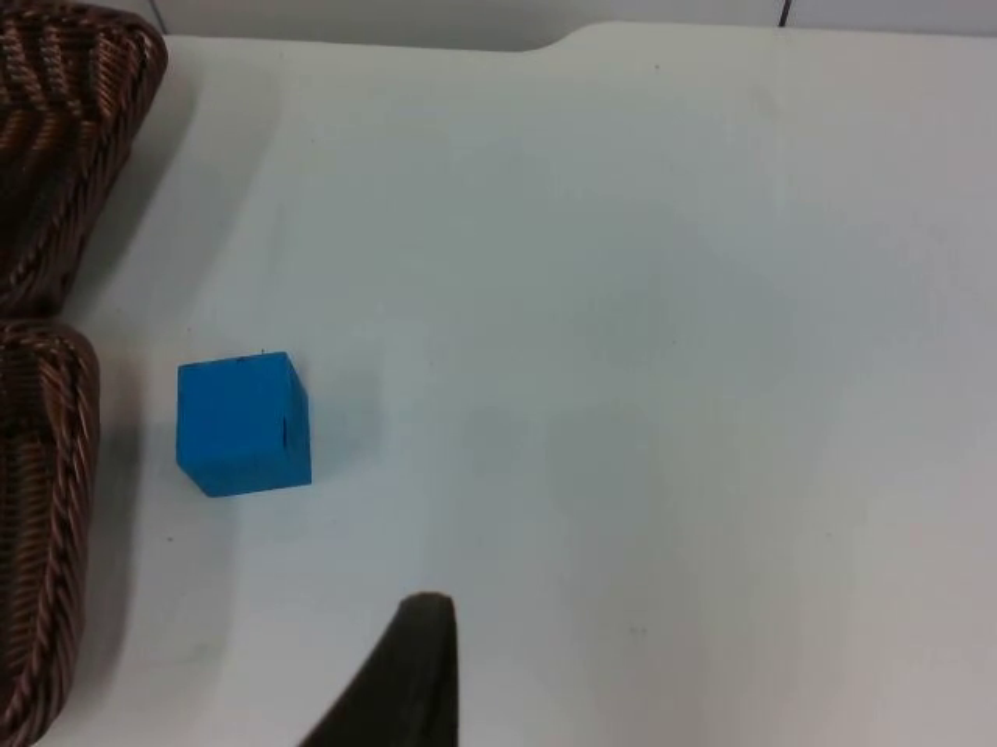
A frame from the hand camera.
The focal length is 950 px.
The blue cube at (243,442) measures 0.064 m across.
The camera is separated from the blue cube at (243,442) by 0.426 m.
